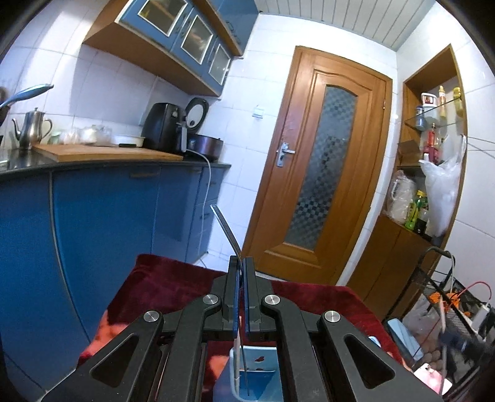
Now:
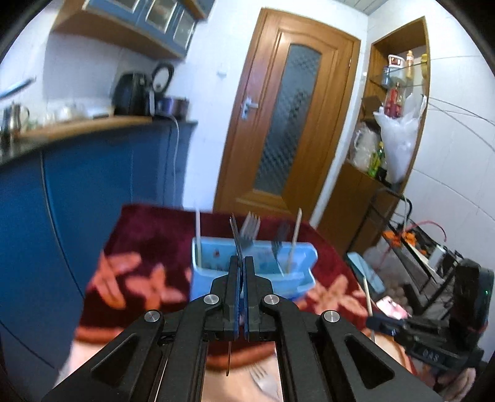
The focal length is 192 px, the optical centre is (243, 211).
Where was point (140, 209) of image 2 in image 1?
[159, 263]
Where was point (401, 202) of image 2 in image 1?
[444, 258]
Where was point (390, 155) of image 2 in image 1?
[434, 206]
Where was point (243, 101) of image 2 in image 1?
[278, 147]
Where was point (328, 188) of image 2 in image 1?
[362, 242]
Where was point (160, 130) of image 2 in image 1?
[191, 169]
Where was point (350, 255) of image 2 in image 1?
[390, 321]
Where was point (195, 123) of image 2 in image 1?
[228, 166]
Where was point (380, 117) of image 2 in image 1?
[426, 165]
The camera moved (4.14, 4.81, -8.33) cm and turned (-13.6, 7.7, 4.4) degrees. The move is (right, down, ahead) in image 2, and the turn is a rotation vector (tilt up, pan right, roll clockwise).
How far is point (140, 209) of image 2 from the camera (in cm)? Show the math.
Match in image 1: (159, 263)
Lens distortion: too large to triangulate
Depth by eye ≈ 46.7 cm
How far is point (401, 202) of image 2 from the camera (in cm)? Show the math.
Match in image 1: (444, 258)
Lens distortion: too large to triangulate
Depth by eye ≈ 60.1 cm
